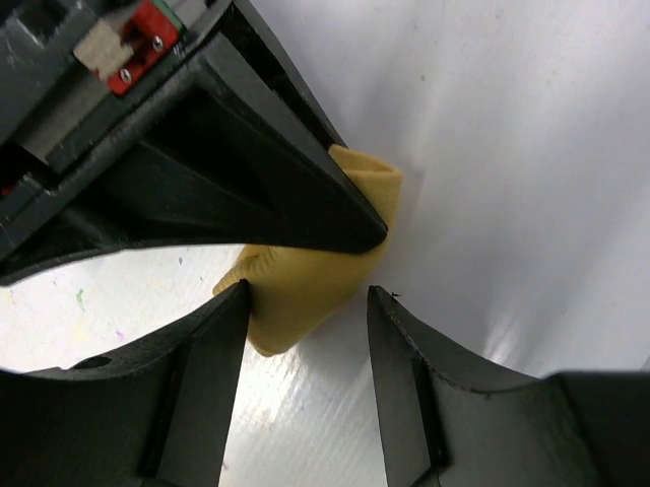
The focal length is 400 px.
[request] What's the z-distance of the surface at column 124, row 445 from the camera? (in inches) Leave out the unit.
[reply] 2.4
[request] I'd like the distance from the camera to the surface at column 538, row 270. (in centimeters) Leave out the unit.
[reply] 13.6
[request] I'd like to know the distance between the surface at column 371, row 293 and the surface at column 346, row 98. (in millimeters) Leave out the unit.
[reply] 75
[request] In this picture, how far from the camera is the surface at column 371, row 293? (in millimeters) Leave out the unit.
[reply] 144
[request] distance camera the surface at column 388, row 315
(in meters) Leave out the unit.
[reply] 0.111
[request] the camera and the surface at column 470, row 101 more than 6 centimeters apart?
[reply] yes
